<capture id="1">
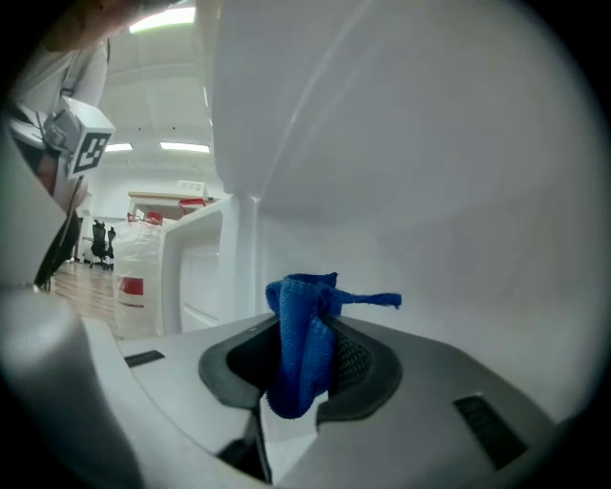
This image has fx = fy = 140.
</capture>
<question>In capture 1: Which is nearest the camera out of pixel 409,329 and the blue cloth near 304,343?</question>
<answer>The blue cloth near 304,343.</answer>
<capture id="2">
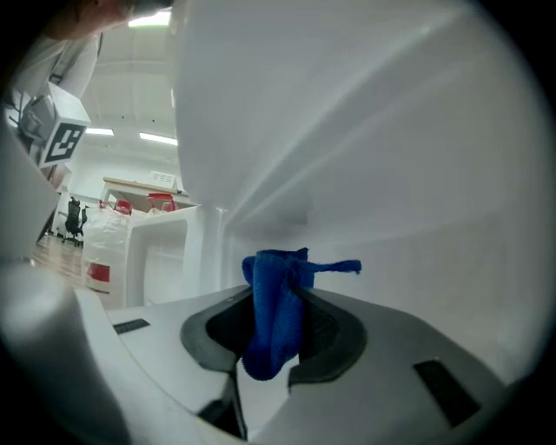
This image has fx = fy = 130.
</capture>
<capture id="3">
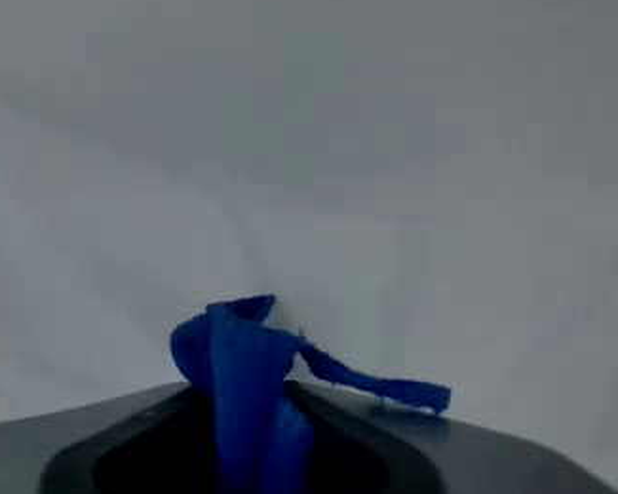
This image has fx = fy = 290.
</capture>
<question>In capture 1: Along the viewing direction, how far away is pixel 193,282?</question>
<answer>22.5 cm.</answer>
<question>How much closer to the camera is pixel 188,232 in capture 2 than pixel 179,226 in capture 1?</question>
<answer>8.4 cm.</answer>
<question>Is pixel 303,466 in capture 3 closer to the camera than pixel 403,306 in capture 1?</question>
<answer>Yes.</answer>
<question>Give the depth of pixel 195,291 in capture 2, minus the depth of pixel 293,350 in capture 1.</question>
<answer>3.4 cm.</answer>
